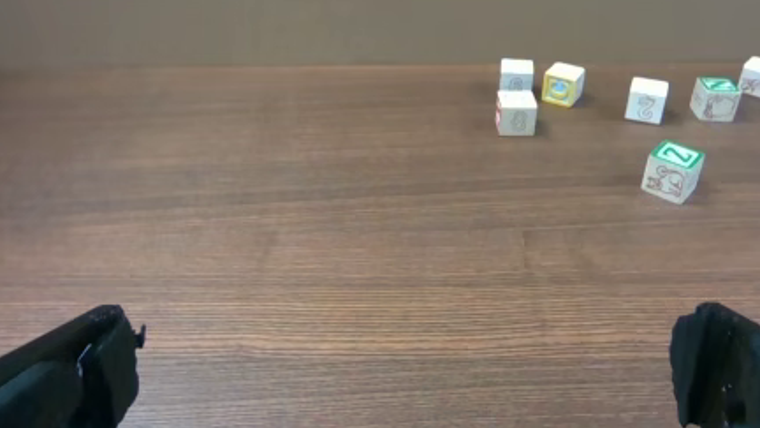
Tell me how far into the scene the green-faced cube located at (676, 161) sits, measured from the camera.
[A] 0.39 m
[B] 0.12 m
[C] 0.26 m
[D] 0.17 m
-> [A]
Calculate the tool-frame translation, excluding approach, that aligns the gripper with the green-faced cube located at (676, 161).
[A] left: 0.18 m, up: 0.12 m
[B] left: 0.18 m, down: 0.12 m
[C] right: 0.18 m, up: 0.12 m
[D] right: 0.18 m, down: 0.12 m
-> [D]
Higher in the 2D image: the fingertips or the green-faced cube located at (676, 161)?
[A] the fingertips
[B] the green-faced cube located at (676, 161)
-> [B]
